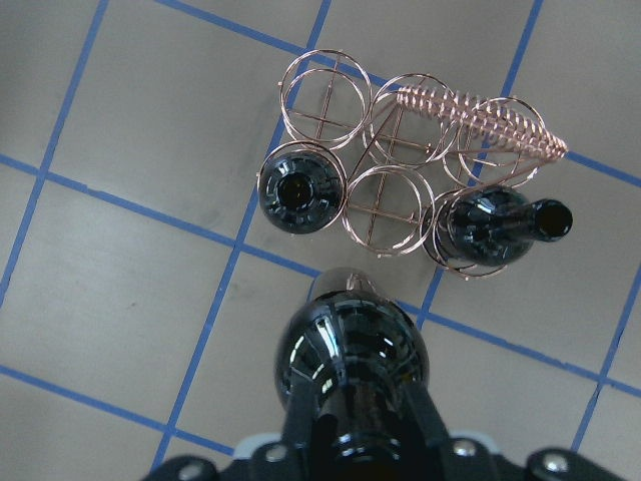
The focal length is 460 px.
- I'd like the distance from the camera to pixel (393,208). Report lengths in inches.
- 21.9in.
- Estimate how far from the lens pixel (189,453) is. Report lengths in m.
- 0.567m.
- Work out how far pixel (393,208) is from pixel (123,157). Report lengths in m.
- 0.326m.
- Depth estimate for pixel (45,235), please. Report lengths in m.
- 0.551m.
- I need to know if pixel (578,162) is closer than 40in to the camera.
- Yes.
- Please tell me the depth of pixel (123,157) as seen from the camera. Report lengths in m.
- 0.548m.
